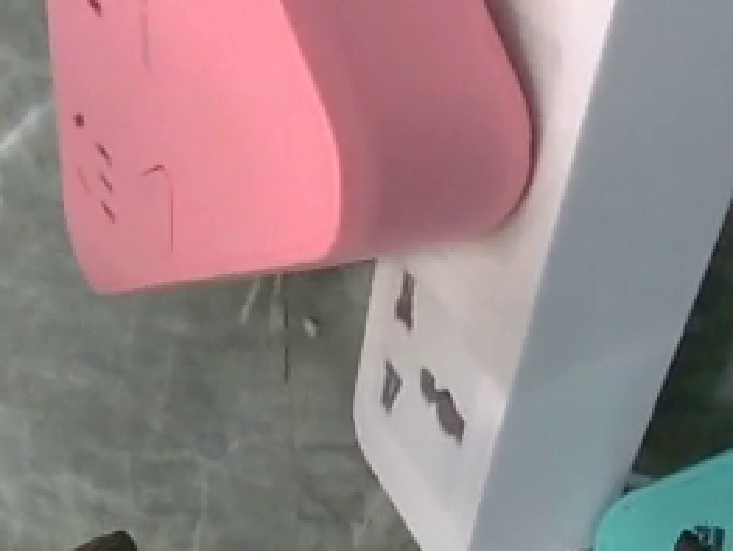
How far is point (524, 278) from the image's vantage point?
16.0 centimetres

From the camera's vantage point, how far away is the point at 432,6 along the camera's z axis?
0.15 meters

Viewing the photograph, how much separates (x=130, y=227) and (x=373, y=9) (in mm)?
88

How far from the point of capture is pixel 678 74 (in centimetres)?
14.4

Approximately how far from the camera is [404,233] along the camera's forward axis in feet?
0.48

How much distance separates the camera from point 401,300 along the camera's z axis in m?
0.20

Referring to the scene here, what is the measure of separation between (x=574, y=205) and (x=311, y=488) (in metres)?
0.15

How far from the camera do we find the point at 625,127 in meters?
0.15

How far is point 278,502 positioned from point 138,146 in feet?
0.42

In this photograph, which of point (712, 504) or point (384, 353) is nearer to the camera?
point (712, 504)

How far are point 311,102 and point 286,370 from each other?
0.14m

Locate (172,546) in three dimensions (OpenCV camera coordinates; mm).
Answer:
(-60, 84, 336)

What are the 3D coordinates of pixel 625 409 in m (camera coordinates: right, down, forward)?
(0.042, 0.022, 0.177)

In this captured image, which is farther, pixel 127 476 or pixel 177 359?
pixel 127 476

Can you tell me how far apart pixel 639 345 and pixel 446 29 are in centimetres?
5.7

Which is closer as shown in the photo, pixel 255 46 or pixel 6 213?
pixel 255 46

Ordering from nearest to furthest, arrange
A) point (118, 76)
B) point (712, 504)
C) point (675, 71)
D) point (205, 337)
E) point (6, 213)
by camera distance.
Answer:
1. point (675, 71)
2. point (712, 504)
3. point (118, 76)
4. point (205, 337)
5. point (6, 213)

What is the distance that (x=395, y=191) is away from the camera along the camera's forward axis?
0.14 meters

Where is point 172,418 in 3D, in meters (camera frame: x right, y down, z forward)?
(-0.055, 0.040, 0.311)

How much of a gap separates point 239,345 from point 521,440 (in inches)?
4.86

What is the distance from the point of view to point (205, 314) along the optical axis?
0.937ft

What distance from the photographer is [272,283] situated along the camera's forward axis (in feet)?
0.87

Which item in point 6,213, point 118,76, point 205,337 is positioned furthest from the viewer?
point 6,213
